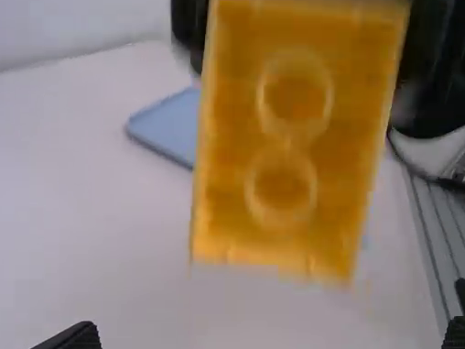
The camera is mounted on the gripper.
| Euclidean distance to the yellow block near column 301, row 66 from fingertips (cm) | 6.9 |
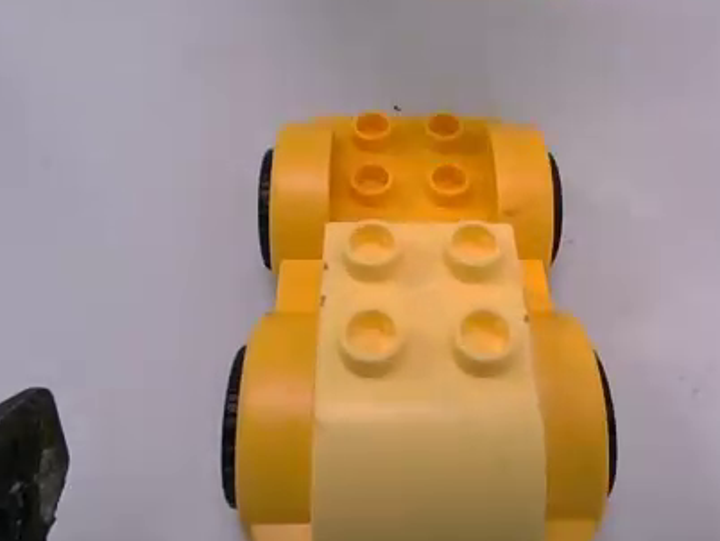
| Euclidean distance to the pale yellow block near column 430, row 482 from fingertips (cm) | 0.9 |
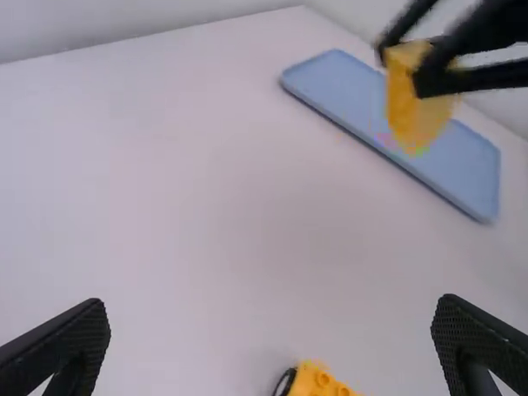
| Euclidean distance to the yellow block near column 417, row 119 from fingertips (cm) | 12.1 |
